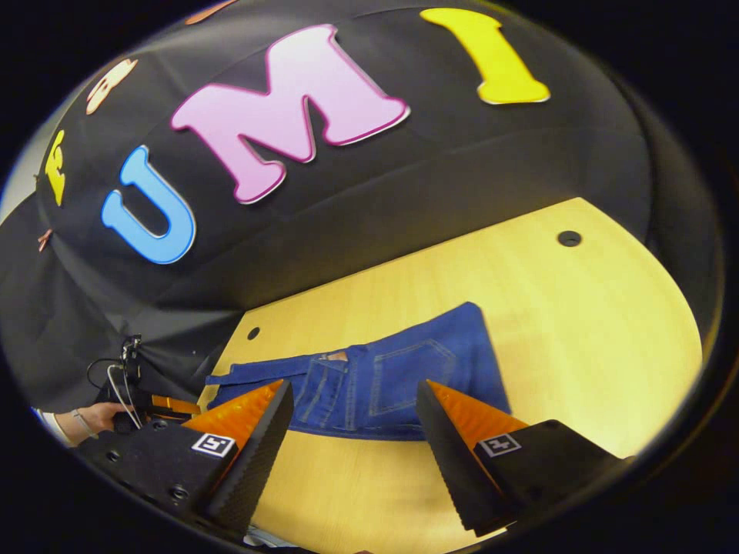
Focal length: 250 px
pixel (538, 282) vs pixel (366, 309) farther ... Pixel (366, 309)
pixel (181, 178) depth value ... 0.373 metres
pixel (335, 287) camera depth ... 0.661 metres
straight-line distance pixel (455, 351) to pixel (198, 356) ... 0.861 metres
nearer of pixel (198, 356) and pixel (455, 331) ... Pixel (455, 331)
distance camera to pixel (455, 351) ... 0.325 metres
